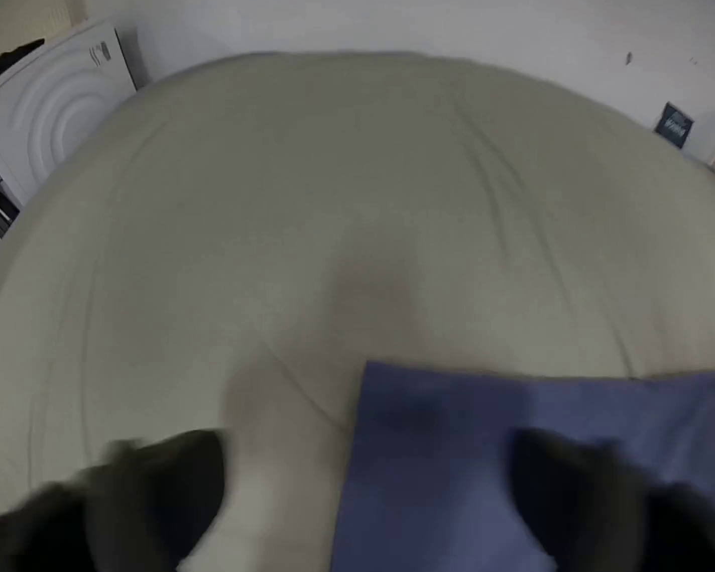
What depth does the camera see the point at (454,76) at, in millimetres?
Close to 365mm.
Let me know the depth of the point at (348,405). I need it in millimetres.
Maybe 118mm.
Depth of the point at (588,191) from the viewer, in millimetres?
The depth is 195mm.
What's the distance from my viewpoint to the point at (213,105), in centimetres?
The point at (213,105) sits about 33.0cm away.
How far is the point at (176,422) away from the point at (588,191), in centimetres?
It comes to 34.8cm.
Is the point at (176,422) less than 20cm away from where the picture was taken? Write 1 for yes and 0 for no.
1
